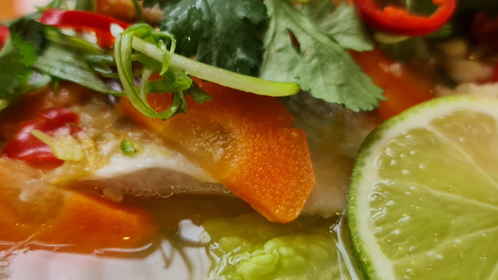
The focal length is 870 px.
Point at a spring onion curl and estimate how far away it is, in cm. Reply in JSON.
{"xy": [210, 70], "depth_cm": 15.5}
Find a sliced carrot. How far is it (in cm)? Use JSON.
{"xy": [19, 205], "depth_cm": 16.2}
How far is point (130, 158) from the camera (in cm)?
16.3
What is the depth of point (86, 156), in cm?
16.2
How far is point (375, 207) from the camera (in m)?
0.154
